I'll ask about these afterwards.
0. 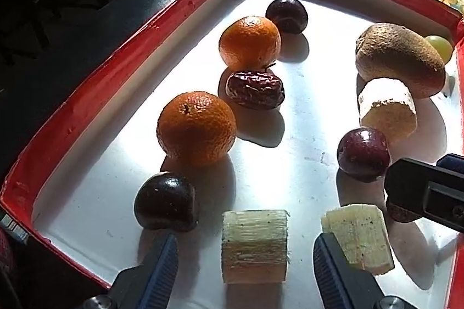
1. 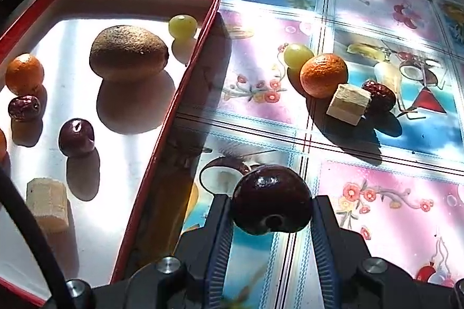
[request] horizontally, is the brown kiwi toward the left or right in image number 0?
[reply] right
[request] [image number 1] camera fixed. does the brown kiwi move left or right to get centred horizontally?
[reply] right
